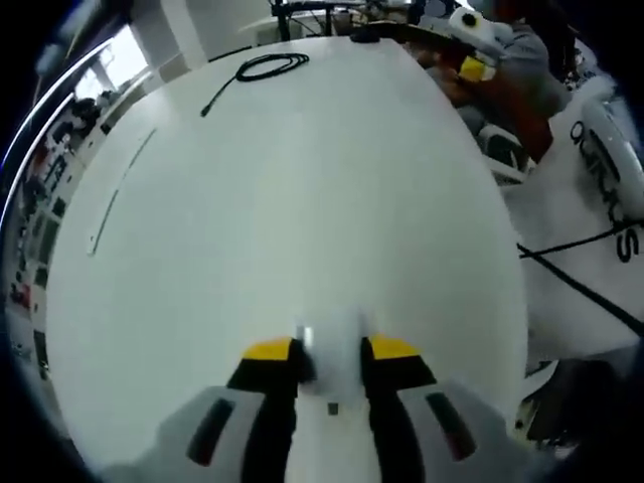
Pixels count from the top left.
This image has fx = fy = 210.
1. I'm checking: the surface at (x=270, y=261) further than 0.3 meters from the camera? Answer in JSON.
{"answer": false}
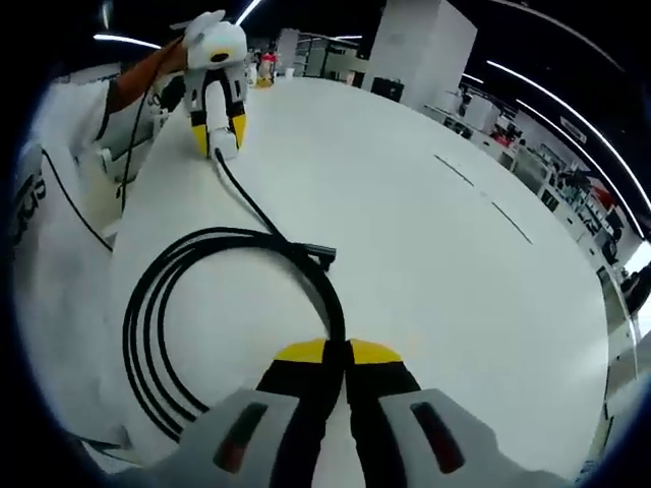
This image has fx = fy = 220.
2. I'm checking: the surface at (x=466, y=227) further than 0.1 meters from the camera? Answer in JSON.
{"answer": true}
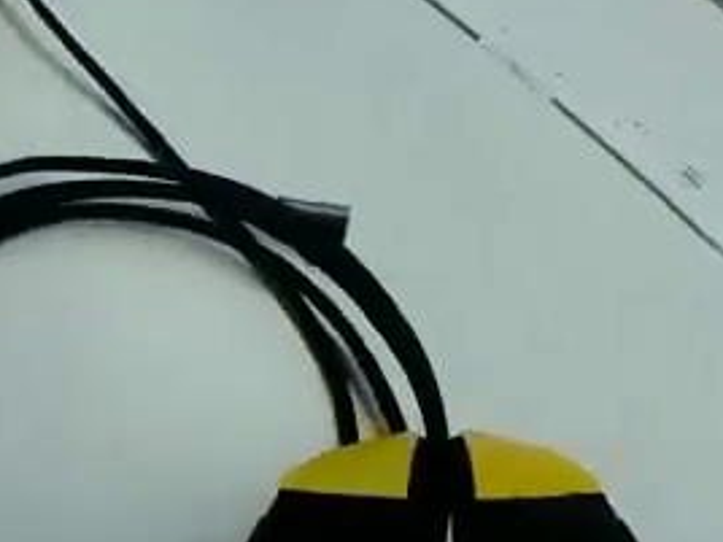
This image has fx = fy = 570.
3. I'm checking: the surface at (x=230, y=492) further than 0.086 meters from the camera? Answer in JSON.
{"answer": true}
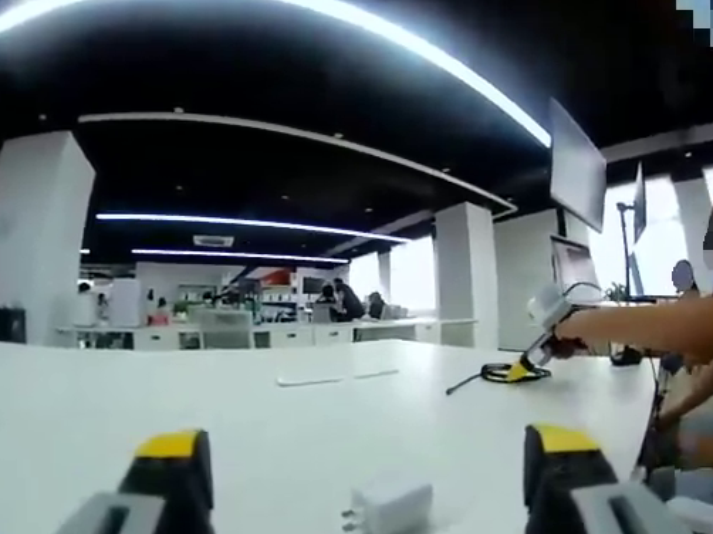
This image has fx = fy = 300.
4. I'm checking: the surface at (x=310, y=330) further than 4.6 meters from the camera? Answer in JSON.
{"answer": false}
